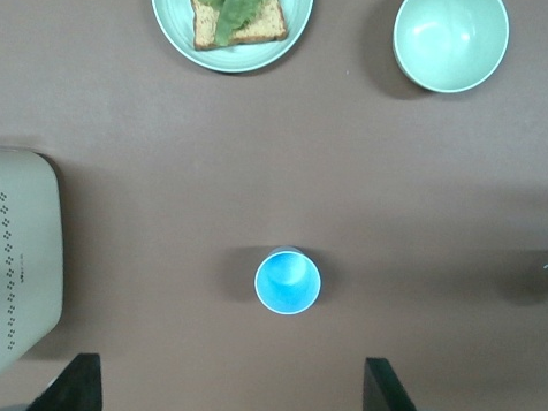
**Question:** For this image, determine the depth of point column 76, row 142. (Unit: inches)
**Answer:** 23 inches

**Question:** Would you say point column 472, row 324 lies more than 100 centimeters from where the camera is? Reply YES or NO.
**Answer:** NO

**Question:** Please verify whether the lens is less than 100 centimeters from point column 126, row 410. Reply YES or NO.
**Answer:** YES

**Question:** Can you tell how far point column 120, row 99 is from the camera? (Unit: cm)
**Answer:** 58 centimeters

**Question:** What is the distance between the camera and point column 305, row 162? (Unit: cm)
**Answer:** 59 centimeters

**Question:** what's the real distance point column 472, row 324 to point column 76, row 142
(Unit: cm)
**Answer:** 60 centimeters

